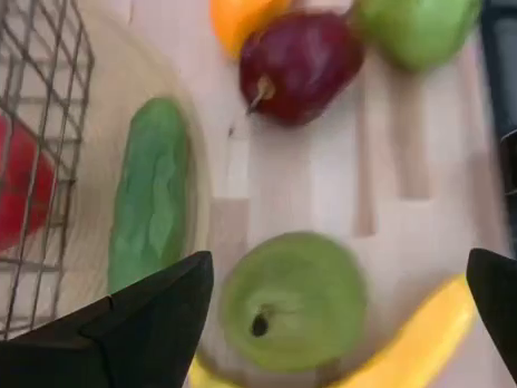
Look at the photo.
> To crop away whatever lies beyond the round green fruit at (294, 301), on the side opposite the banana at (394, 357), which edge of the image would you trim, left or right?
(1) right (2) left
(2) left
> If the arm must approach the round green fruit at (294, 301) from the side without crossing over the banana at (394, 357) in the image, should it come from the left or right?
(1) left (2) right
(1) left
